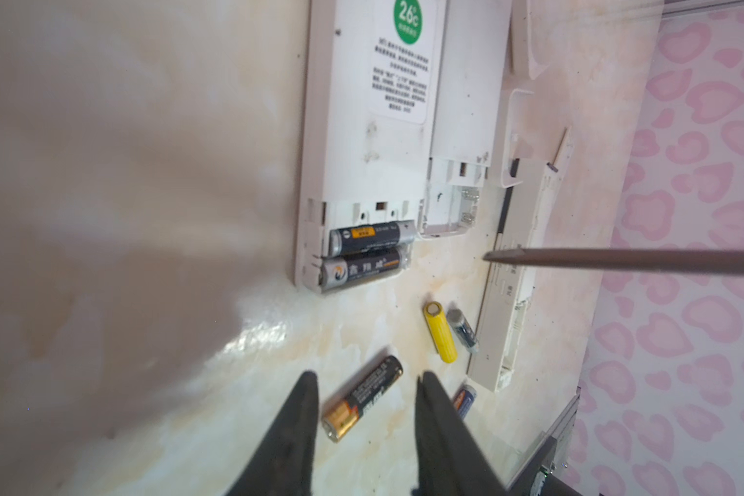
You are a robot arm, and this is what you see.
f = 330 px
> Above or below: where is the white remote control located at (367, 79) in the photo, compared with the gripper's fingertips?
Above
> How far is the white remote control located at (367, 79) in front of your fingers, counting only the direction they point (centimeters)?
Around 4.8 cm
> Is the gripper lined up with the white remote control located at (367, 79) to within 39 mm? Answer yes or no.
No
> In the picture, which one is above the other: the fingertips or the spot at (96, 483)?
The fingertips
